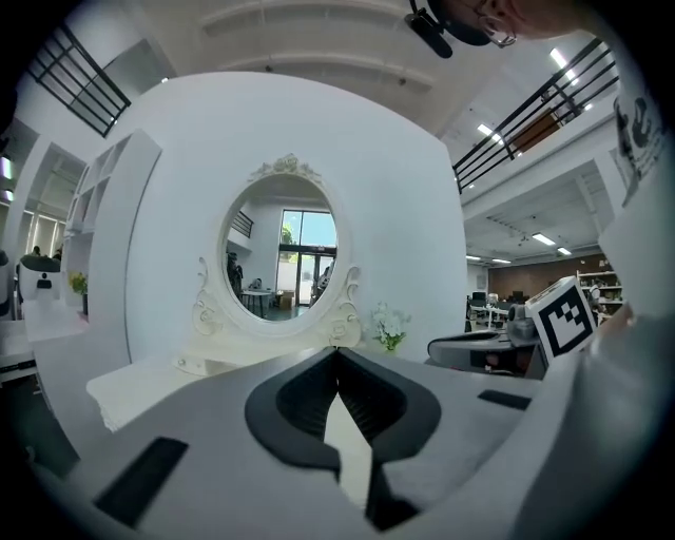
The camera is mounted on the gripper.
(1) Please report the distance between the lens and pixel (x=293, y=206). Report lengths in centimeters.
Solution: Roughly 62.8 centimetres.
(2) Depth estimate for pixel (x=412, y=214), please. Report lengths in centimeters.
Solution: Roughly 67.5 centimetres.
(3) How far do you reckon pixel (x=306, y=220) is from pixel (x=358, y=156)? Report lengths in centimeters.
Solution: Roughly 40.6 centimetres.
